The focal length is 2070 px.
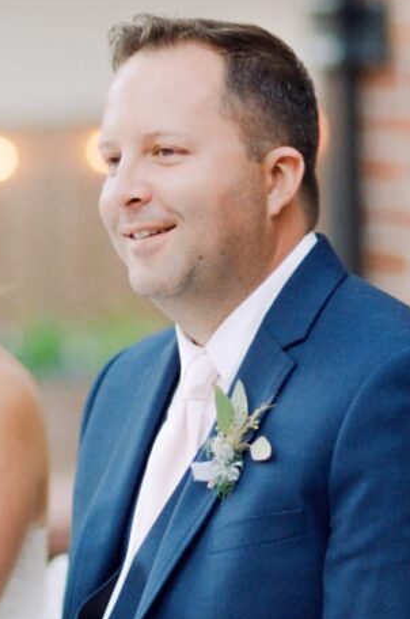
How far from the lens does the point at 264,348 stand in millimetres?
2888

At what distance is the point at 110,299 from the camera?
1154cm

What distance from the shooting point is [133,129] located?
2.94 metres

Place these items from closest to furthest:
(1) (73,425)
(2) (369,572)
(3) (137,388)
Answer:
(2) (369,572)
(3) (137,388)
(1) (73,425)

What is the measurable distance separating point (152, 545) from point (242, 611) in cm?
24

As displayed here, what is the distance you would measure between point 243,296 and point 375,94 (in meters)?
3.19

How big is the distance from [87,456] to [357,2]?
3018 mm

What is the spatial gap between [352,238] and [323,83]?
0.47 meters

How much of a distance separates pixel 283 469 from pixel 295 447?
0.11 feet

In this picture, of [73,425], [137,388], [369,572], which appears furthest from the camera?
[73,425]

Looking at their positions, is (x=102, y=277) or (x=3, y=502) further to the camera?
(x=102, y=277)

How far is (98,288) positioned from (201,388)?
28.0ft

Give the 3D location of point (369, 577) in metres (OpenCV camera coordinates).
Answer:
(0.21, 0.34, 2.62)

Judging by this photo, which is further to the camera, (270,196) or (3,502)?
(3,502)

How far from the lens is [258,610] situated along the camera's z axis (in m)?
2.72

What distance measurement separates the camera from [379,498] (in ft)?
8.64

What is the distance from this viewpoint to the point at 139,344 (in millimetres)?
3378

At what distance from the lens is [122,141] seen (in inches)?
116

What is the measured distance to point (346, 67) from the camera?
606 cm

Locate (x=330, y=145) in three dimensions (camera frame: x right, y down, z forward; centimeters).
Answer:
(37, -49, 618)

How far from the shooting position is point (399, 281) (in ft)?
19.9

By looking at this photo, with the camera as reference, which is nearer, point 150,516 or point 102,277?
point 150,516

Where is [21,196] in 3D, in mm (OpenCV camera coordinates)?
(-980, -604, 11027)
